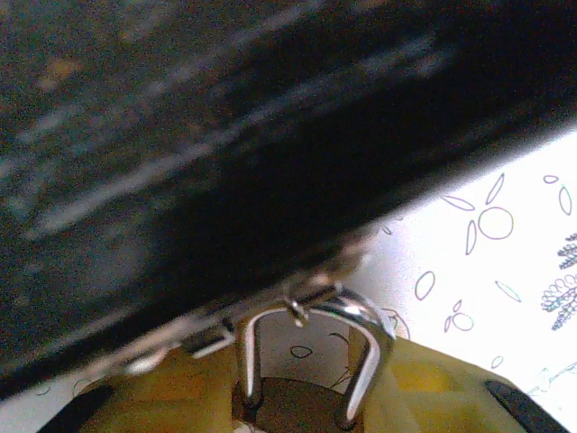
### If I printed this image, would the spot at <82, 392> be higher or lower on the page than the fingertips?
lower

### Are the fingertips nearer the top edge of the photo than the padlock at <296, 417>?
yes

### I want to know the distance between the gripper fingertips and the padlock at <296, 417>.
roughly 0.017m

